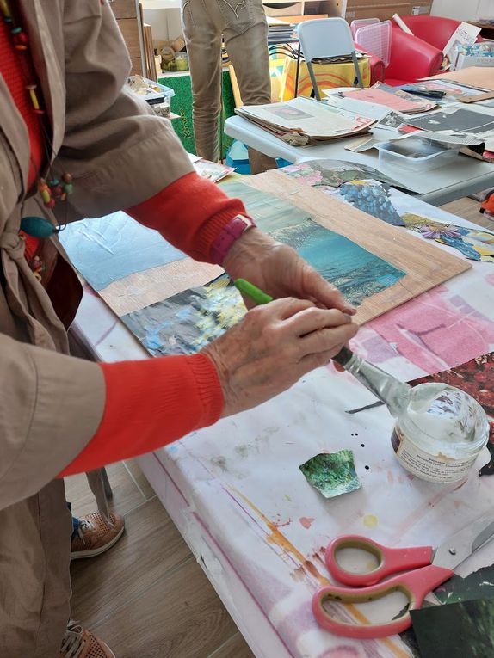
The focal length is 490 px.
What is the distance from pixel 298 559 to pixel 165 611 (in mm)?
812

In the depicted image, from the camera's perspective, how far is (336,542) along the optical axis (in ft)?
1.56

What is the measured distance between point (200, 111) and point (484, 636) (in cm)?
240

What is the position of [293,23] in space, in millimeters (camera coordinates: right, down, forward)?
(342, -2268, 3602)

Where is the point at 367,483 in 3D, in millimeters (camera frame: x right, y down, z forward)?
(132, 171, 535)

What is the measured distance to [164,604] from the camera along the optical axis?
113 cm

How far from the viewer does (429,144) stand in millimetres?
1387

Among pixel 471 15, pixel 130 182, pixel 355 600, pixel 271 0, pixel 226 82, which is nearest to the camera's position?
pixel 355 600

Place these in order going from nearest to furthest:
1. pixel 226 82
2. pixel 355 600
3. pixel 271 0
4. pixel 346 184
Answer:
pixel 355 600 < pixel 346 184 < pixel 226 82 < pixel 271 0

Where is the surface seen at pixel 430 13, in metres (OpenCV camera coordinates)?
(1.79, -3.08, 4.73)

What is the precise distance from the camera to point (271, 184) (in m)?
1.13

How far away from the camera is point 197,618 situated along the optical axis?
1.11 metres

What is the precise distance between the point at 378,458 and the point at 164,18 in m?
3.65

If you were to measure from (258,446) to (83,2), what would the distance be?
0.55m

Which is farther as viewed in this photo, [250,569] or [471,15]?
[471,15]

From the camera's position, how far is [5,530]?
0.57 metres

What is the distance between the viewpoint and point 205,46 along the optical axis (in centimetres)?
218

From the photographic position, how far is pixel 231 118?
1.58 meters

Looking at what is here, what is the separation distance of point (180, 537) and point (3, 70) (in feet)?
3.64

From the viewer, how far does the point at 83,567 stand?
3.90ft

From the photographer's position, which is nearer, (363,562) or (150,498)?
(363,562)

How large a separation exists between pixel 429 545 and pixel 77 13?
2.27ft

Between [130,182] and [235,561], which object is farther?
[130,182]
